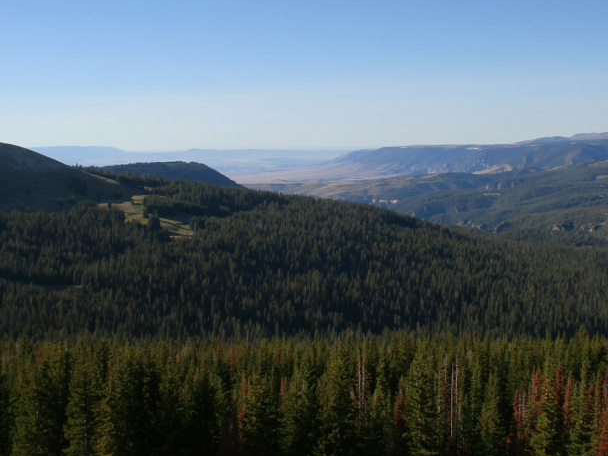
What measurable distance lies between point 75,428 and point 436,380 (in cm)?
3907

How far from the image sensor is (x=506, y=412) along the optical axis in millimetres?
73577

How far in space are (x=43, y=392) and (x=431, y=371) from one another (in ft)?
144

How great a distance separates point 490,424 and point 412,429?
26.5ft

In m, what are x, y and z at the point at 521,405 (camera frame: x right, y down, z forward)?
(24.14, 19.68, 69.19)

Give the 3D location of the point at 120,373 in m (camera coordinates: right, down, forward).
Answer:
(-18.18, 14.74, 68.07)

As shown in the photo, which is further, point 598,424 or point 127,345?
point 127,345

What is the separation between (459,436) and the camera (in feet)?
219

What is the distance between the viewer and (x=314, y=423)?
2653 inches

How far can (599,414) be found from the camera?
56480mm

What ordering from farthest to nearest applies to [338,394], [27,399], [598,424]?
[27,399] → [338,394] → [598,424]

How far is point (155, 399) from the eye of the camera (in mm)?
69514

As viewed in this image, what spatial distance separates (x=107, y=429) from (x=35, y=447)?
14172mm

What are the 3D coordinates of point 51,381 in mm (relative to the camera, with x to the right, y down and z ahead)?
(-28388, 17556, 77853)

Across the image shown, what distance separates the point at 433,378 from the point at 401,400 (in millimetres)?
5787

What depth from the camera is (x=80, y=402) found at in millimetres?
72603

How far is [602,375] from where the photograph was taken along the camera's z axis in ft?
251

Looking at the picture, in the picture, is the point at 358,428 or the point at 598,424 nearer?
the point at 598,424

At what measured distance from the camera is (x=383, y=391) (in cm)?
7884

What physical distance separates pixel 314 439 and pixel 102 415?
71.5ft

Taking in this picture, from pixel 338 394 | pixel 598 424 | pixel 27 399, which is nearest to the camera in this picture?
pixel 598 424

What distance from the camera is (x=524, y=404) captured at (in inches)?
2758
